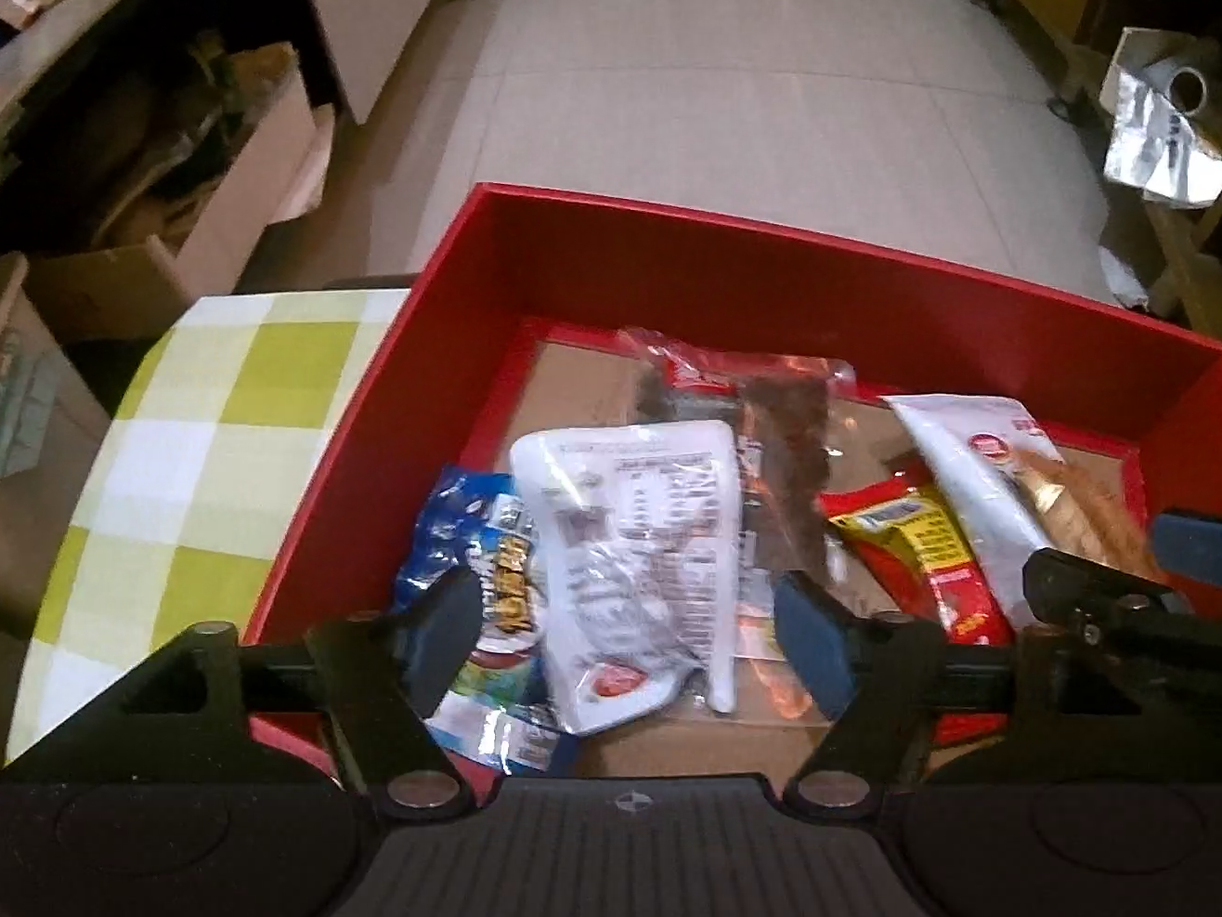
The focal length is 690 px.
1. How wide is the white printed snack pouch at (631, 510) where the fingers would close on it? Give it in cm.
I'd say 5.6 cm.
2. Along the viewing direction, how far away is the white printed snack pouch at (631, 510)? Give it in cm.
That's 19.7 cm.
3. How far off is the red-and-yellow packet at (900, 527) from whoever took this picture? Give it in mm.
Looks like 193 mm.
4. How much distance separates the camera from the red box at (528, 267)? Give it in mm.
246 mm from the camera.
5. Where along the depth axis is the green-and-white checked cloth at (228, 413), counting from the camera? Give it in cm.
Approximately 25.9 cm.
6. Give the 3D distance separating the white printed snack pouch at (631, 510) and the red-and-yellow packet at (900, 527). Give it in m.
Just about 0.080 m.
